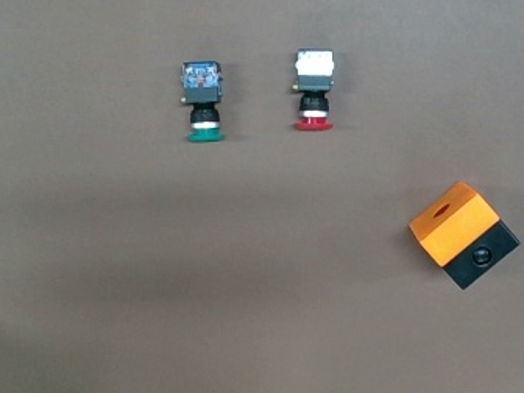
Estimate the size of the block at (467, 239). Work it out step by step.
Real span ≈ 8.5 cm
Edges: (436, 202), (490, 266)
Apparent span = √((490 − 436)² + (266 − 202)²) = 84 px
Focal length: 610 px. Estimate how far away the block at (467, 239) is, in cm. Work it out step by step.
Depth = focal length × real span / apparent span = 610 × 8.5 / 84 = 61.7 cm
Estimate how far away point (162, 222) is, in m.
0.65
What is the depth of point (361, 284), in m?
0.66
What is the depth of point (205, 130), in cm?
60.4
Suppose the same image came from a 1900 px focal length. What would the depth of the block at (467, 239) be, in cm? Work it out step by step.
Depth = focal length × real span / apparent span = 1900 × 8.5 / 84 = 192.3 cm
